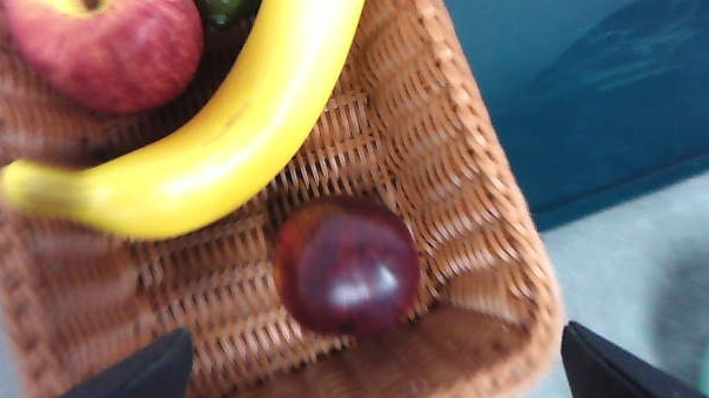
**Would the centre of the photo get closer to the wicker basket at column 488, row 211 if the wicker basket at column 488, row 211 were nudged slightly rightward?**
no

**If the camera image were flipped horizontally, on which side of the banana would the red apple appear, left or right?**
right

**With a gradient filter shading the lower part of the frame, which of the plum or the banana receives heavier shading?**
the plum

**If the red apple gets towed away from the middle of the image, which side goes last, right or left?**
right

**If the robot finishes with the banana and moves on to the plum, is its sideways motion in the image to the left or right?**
right

